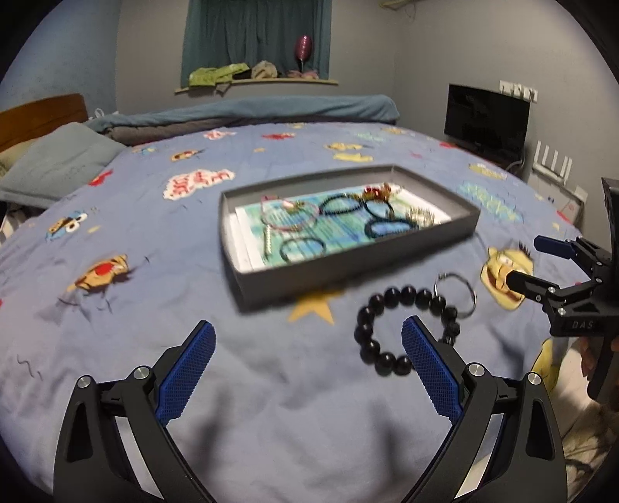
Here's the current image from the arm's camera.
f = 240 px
| depth separation pixel column 430, row 404 to pixel column 144, row 94 (m) | 1.33 |
| depth separation pixel column 459, row 307 to pixel column 228, row 170 (m) | 0.29 |
| depth separation pixel column 440, row 93 to pixel column 418, row 92 (m) | 0.25 |
| pixel column 135, row 113 distance from viewpoint (m) | 1.53 |
